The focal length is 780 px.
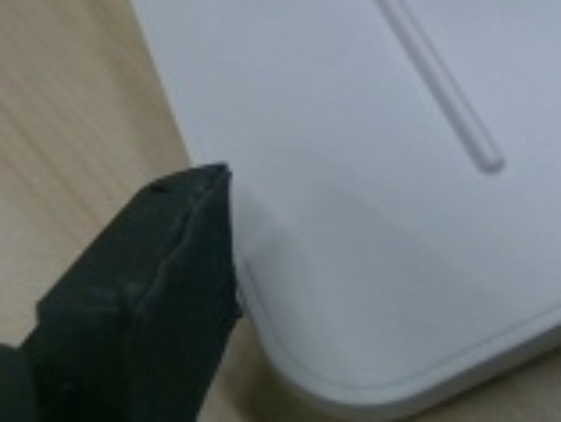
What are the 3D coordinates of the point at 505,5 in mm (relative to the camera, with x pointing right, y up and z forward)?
(40, 36, 132)

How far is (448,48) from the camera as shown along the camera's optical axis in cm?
12.9

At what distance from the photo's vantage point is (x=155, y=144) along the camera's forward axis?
0.447ft

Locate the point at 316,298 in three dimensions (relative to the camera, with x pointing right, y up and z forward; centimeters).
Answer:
(0.6, -1.2, 11.3)

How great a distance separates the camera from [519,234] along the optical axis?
4.39 inches

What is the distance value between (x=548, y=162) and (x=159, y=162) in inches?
2.52

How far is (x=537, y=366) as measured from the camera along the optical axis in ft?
0.356

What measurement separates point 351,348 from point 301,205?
0.074 feet

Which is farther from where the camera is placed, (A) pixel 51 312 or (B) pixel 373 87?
(B) pixel 373 87

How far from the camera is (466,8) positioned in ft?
0.435

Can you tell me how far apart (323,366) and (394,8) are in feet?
0.211

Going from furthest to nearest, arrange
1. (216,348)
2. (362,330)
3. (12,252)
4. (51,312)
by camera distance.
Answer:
(12,252)
(362,330)
(216,348)
(51,312)

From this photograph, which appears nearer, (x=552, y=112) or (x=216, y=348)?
(x=216, y=348)

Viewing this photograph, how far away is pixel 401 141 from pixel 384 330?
3.1cm

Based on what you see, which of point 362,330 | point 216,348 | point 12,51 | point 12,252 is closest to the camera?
point 216,348

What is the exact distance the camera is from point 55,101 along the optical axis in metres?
0.144

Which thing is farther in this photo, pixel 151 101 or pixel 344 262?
pixel 151 101

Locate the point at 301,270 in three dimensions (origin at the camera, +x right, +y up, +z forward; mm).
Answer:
(3, -8, 110)

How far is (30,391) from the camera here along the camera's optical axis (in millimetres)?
63

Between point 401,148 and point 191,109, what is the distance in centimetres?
3.7

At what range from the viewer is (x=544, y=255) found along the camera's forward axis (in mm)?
109

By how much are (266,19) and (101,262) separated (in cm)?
7.7

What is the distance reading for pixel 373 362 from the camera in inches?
4.21
